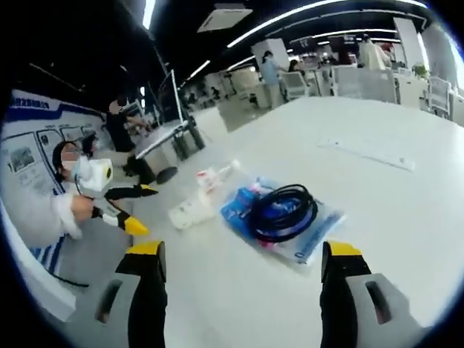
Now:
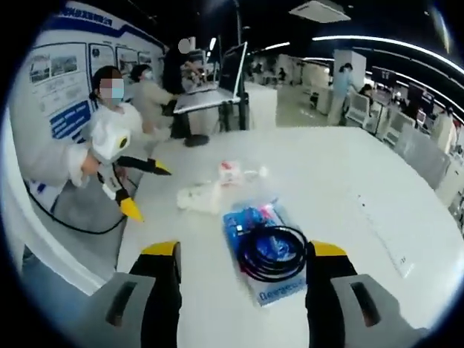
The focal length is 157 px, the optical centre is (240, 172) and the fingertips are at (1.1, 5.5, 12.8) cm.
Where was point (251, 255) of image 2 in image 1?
[264, 227]
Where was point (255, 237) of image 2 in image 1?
[259, 212]
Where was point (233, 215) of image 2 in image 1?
[228, 206]
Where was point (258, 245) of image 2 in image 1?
[265, 214]
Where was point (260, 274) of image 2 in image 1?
[281, 236]
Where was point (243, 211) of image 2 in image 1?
[235, 199]
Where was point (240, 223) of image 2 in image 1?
[238, 209]
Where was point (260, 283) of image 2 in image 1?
[285, 243]
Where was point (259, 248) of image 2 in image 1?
[267, 215]
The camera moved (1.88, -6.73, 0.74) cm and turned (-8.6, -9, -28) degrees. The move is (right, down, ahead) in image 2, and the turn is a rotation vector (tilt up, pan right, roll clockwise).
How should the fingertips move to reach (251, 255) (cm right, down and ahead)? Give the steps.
Match in image 1: (264, 227)
Lens distortion: too large to triangulate
Depth: about 21.6 cm
Right of the camera: about 1.7 cm
Down from the camera: about 12.6 cm
Offset = (right, down, depth) - fingertips = (1.7, 12.6, 21.6) - (1.1, 5.5, 12.8) = (0.6, 7.1, 8.8) cm
Would closing now pinch that exact spot? no
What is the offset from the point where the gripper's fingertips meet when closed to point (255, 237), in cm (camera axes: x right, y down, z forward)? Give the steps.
Match in image 1: (259, 212)
Lens distortion: too large to triangulate
Depth: about 24.1 cm
Right of the camera: about 2.5 cm
Down from the camera: about 10.7 cm
Offset = (right, down, depth) - fingertips = (2.5, 10.7, 24.1) - (1.1, 5.5, 12.8) = (1.4, 5.2, 11.3) cm
Would closing now pinch that exact spot? no
